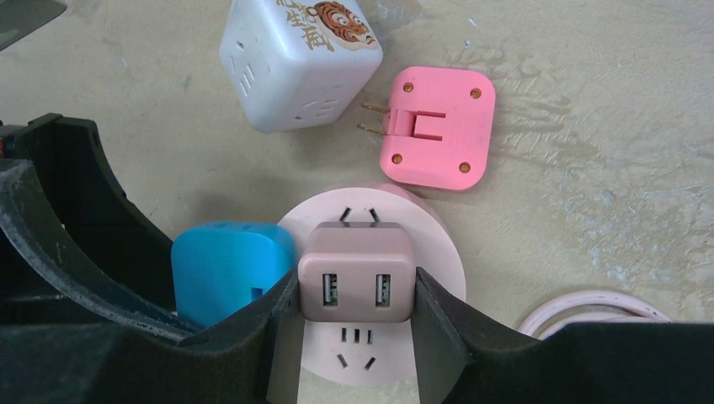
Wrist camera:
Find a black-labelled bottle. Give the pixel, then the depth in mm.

The camera can't see the black-labelled bottle from here.

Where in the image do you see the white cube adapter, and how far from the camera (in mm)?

x=295, y=59, 149 millimeters

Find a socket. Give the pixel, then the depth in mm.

x=434, y=244, 164 millimeters

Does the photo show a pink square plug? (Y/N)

Y

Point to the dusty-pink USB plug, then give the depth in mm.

x=356, y=273, 122 millimeters

